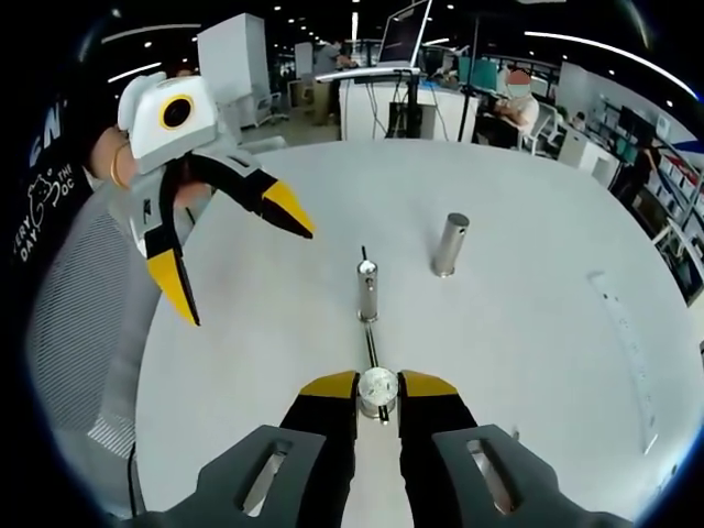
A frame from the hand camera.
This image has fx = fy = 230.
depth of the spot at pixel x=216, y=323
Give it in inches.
7.4 in
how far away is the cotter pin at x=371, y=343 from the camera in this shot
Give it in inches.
7.1 in
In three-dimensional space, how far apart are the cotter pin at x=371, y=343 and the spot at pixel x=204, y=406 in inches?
6.2 in
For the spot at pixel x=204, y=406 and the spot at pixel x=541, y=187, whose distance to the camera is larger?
the spot at pixel x=541, y=187
